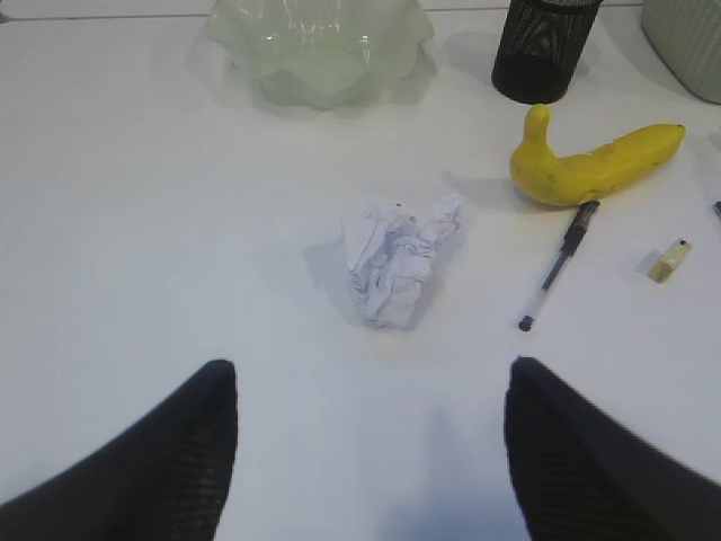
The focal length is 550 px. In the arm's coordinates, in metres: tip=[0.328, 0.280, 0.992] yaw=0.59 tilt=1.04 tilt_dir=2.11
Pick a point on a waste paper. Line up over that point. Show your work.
Waste paper: at (397, 260)
Going straight down, the gripper lands: below the image
Offset right in the image ≈ 0.036 m
Offset up in the image ≈ 0.180 m
Image right, in the arm's axes = (cos(yaw), sin(yaw)) = (cos(0.59), sin(0.59)) = (0.831, 0.556)
Image up, in the arm's axes = (-sin(yaw), cos(yaw)) = (-0.556, 0.831)
Move = offset right × image right + offset up × image up = 0.036 × (0.831, 0.556) + 0.180 × (-0.556, 0.831) = (-0.070, 0.170) m
Target = tip + move = (0.328, 0.280) + (-0.070, 0.170) = (0.258, 0.450) m
Length of the move = √((-0.070)² + 0.170²) = 0.184 m
Lined up before the move (within 0.02 m)? 0.184 ≥ 0.02, so no
